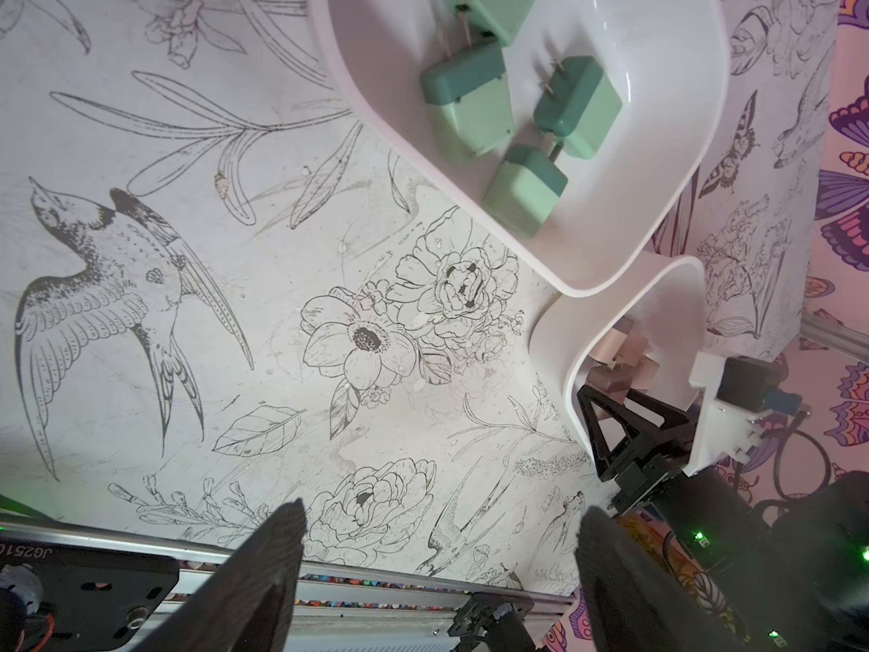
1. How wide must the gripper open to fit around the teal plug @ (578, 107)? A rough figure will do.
My estimate is 5 centimetres.
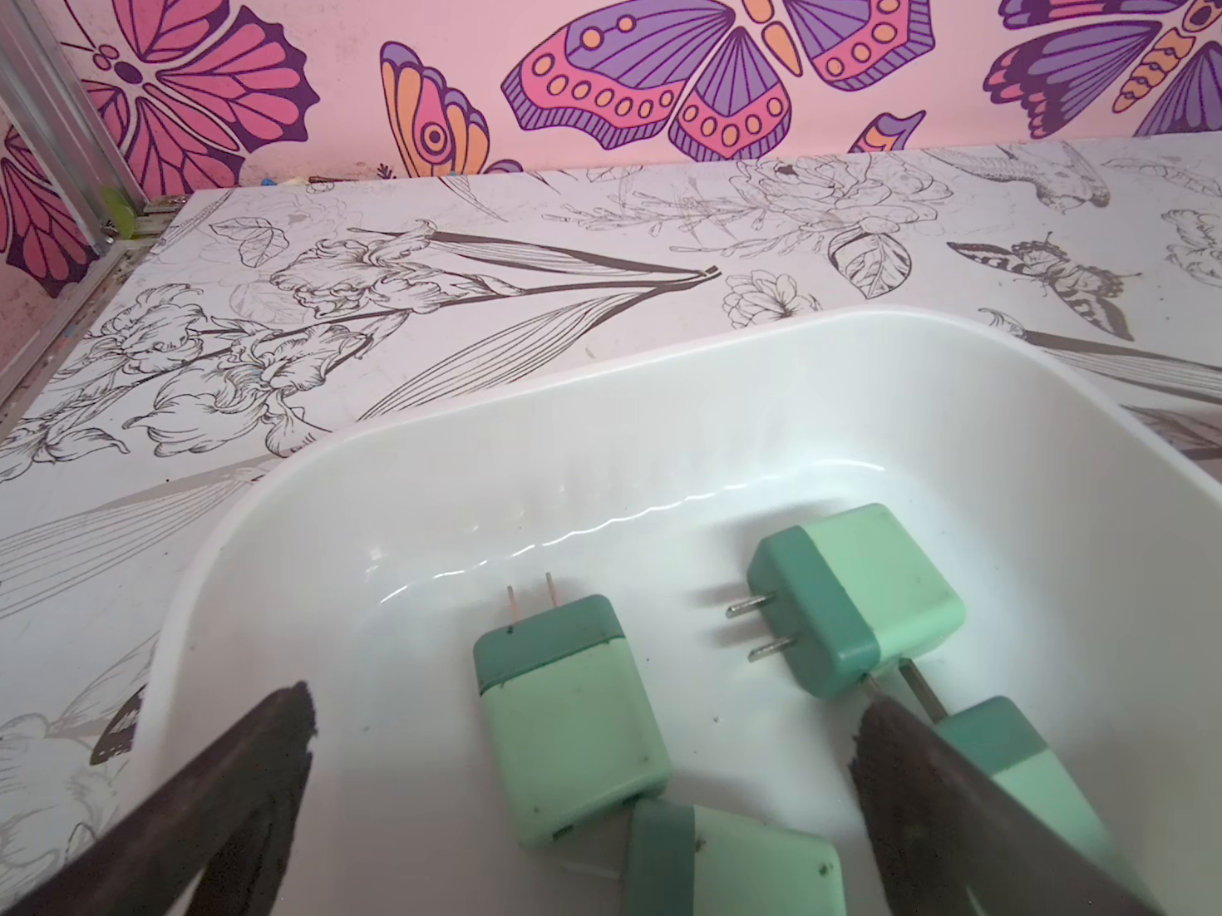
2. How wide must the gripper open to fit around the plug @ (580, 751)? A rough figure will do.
My estimate is 4 centimetres.
